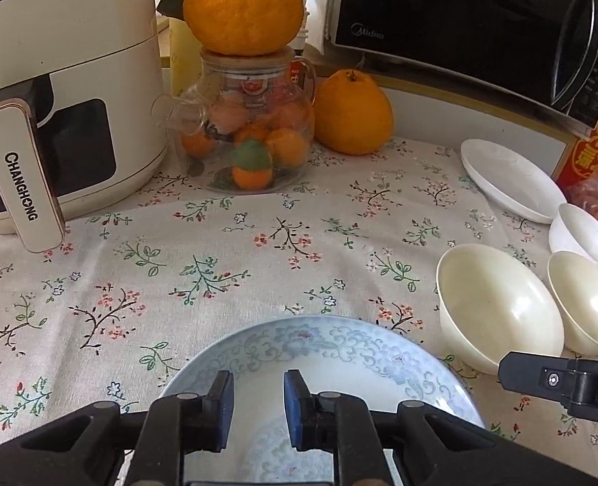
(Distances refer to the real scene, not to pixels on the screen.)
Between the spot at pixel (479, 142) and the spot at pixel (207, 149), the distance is 387 millimeters.
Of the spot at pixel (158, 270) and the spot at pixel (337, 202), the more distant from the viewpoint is the spot at pixel (337, 202).
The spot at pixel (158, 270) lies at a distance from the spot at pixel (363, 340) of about 156 millimeters.
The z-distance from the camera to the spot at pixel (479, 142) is 493 millimeters.
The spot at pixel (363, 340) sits 206 millimeters from the camera.
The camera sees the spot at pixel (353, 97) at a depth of 389 millimeters.
